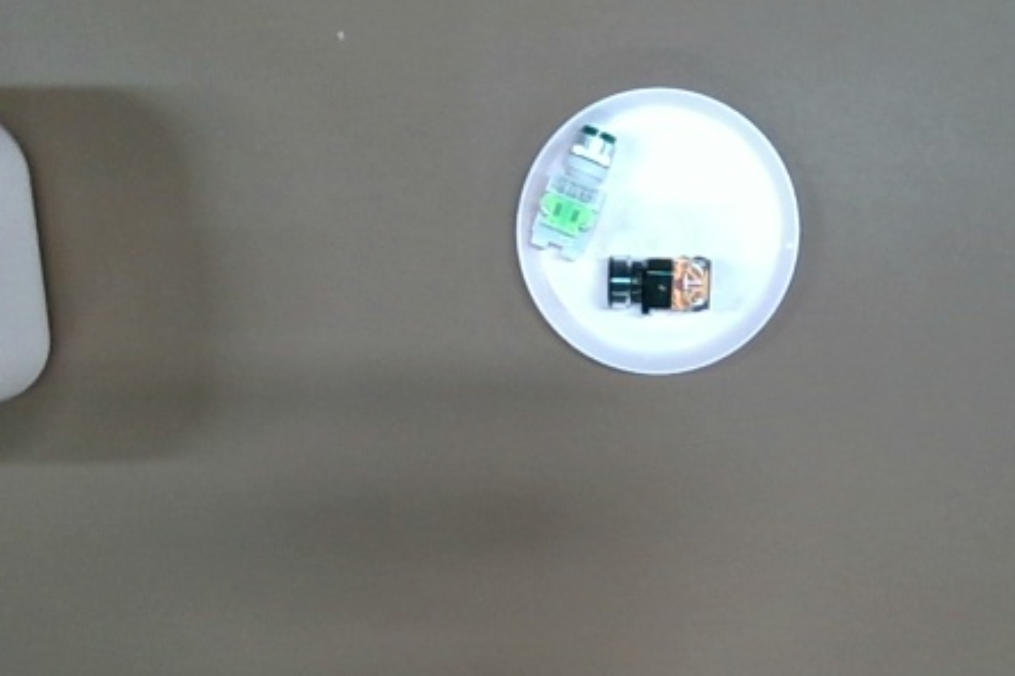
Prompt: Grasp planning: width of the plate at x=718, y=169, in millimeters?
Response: Approx. 187 millimeters.

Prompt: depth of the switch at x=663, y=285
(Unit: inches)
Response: Approx. 23.0 inches.

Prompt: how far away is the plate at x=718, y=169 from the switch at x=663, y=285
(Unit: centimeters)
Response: Approx. 8.4 centimeters.

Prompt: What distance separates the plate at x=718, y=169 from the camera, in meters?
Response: Approx. 0.579 meters.

